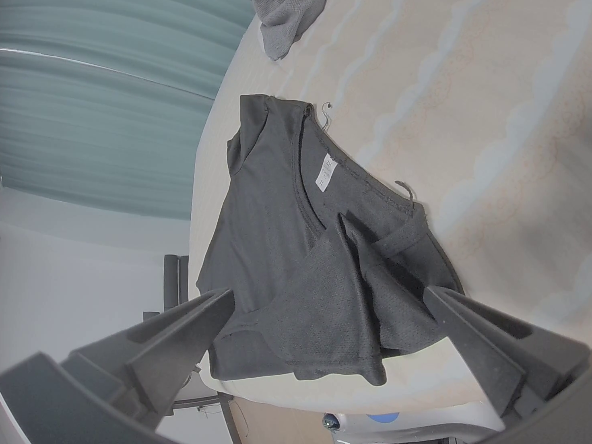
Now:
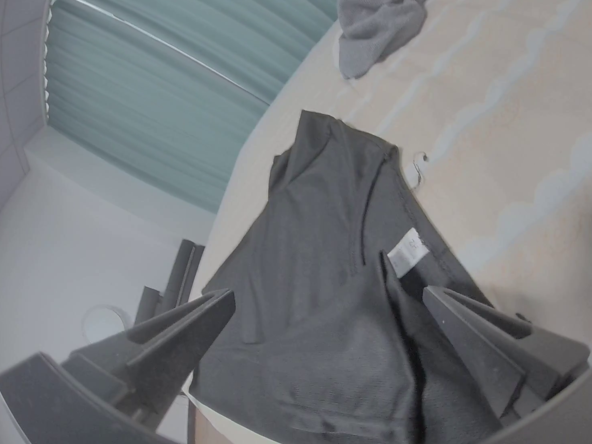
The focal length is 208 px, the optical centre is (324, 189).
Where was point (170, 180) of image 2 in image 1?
[136, 201]
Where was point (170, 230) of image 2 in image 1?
[149, 249]
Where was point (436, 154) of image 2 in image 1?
[336, 101]
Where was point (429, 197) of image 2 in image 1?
[335, 130]
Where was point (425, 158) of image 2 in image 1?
[329, 106]
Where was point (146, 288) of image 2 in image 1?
[145, 313]
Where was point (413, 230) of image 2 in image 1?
[327, 155]
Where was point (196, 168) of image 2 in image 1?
[158, 181]
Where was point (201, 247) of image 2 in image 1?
[185, 257]
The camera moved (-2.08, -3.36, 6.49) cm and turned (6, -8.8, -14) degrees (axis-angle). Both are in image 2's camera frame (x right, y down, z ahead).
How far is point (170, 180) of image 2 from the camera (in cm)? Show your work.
In image 1: (136, 201)
Lens distortion: too large to triangulate
Estimated depth ≈ 200.8 cm
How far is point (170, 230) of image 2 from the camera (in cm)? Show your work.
In image 1: (149, 249)
Lens distortion: too large to triangulate
Estimated depth ≈ 198.9 cm
